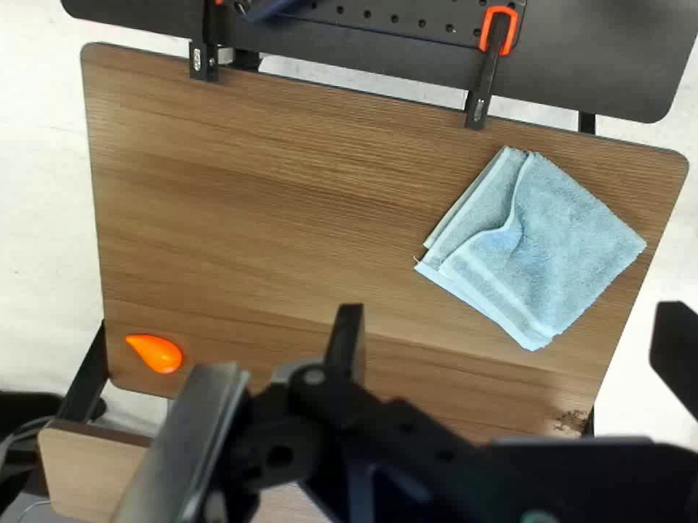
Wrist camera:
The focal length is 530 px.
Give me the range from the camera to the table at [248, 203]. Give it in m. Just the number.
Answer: 0.595
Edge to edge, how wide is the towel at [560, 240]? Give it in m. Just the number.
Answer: 0.183
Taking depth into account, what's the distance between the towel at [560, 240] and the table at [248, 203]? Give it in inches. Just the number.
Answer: 13.5
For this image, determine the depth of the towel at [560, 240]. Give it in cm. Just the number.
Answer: 55.3
